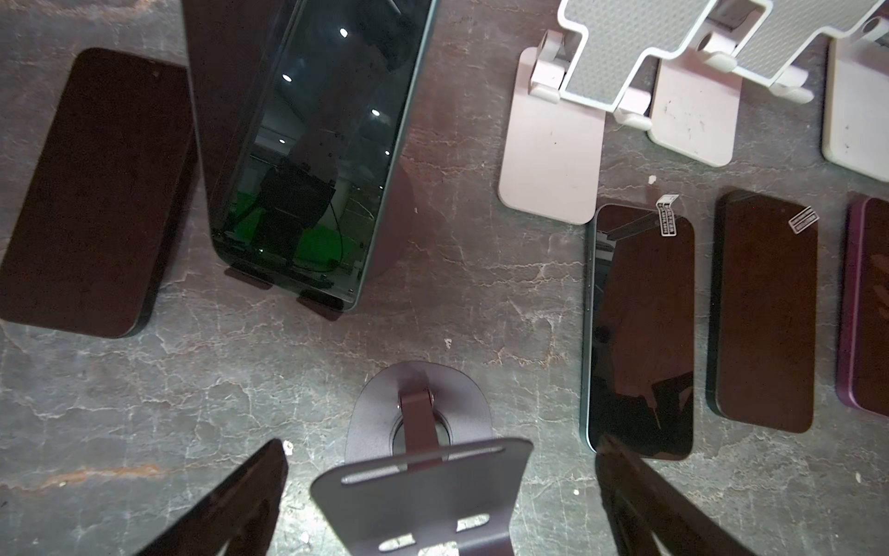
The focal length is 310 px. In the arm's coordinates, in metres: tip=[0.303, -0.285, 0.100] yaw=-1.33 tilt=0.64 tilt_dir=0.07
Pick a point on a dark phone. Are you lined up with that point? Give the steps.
Dark phone: pixel (88, 251)
Spot straight below the gripper: (438, 457)
Gap right in the picture ≈ -0.177 m
Gap up in the picture ≈ 0.074 m
Picture right, in the arm's axes = (cos(yaw), sin(yaw)) = (cos(-1.33), sin(-1.33)) = (0.238, -0.971)
Picture up, in the arm's axes = (-sin(yaw), cos(yaw)) = (0.971, 0.238)
Move = gap right * picture right + gap up * picture up = -0.177 * (0.238, -0.971) + 0.074 * (0.971, 0.238) = (0.030, 0.189) m
Target = tip + move = (0.303, -0.285) + (0.030, 0.189) = (0.333, -0.096) m
Length of the move = sqrt(0.030^2 + 0.189^2) = 0.191 m
Lined up (within 0.02 m)? 0.191 >= 0.02, so no
